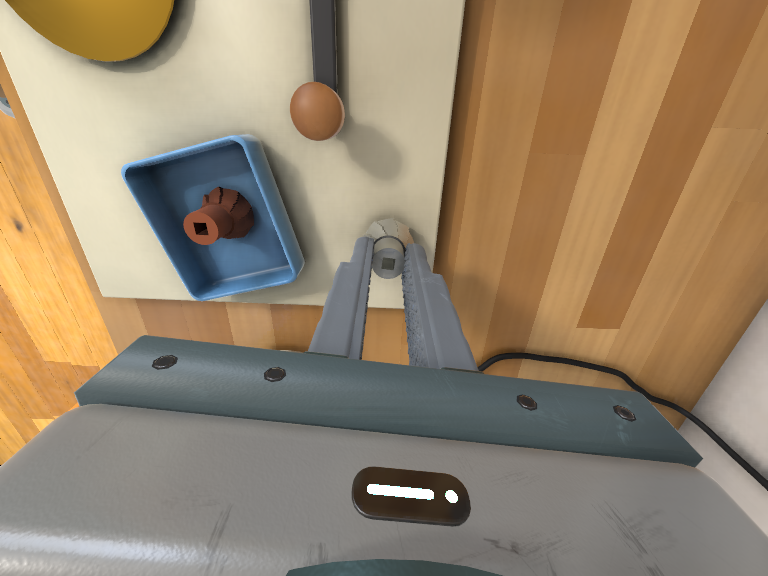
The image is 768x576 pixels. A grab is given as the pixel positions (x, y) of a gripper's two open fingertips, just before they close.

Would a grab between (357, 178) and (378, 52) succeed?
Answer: No

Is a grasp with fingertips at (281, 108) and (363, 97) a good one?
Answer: Yes

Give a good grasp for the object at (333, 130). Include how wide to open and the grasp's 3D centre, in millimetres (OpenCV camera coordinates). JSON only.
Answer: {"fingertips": [[321, 158], [327, 64]], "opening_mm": 50, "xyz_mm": [-36, -105, 191]}

